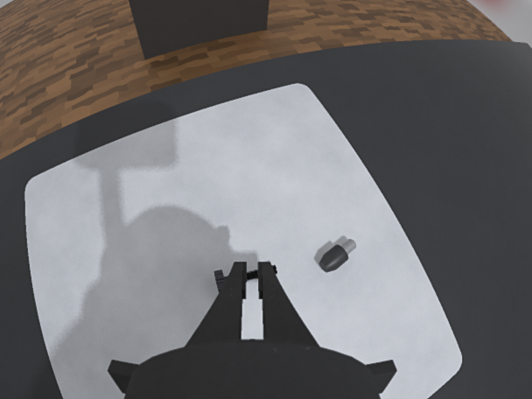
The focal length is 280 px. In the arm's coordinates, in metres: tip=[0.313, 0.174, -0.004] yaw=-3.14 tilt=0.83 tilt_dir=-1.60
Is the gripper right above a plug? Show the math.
Plug: pixel (337, 255)
Spot straight below the gripper: (248, 281)
Offset right in the image ≈ 0.068 m
Offset up in the image ≈ 0.016 m
Image right, in the arm's axes = (cos(yaw), sin(yaw)) = (cos(-3.14), sin(-3.14)) = (-1.000, -0.002)
Image up, in the arm's axes = (-sin(yaw), cos(yaw)) = (0.002, -1.000)
Move = offset right × image right + offset up × image up = 0.068 × (-1.000, -0.002) + 0.016 × (0.002, -1.000) = (-0.068, -0.016) m
Goal = tip + move = (0.313, 0.174) + (-0.068, -0.016) = (0.245, 0.158) m
Distance to move = √((-0.068)² + (-0.016)²) = 0.070 m
Lined up (within 0.02 m)? 0.070 ≥ 0.02, so no
